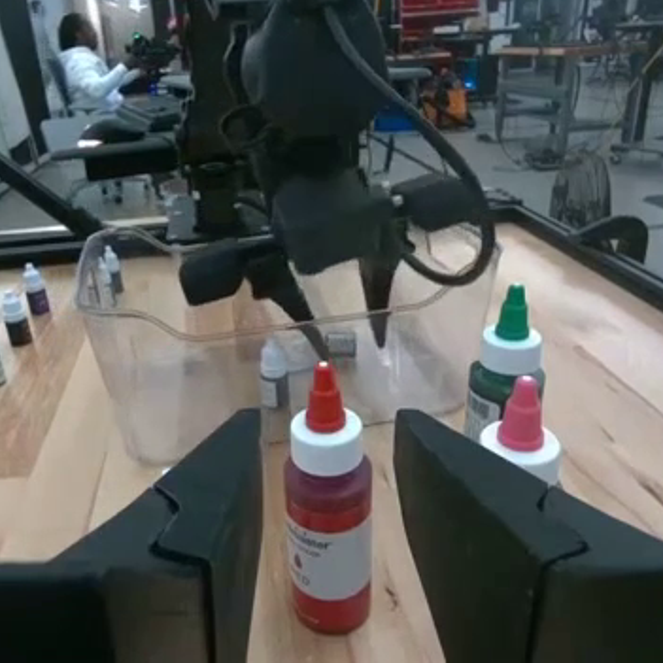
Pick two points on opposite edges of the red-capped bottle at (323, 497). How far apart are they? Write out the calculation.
Actual size ≈ 3.2 cm
Edges: (286, 497), (371, 497)
Size in pixels = 371 − 286 = 85 px
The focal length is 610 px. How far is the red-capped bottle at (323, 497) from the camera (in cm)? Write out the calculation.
Distance = focal length × actual size / size in pixels = 610 × 3.2 / 85 = 23.0 cm
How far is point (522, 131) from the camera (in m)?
3.072
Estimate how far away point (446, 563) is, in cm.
8.2
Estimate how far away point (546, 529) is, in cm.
6.4
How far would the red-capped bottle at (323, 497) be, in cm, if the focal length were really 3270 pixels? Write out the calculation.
Distance = focal length × actual size / size in pixels = 3270 × 3.2 / 85 = 123.1 cm
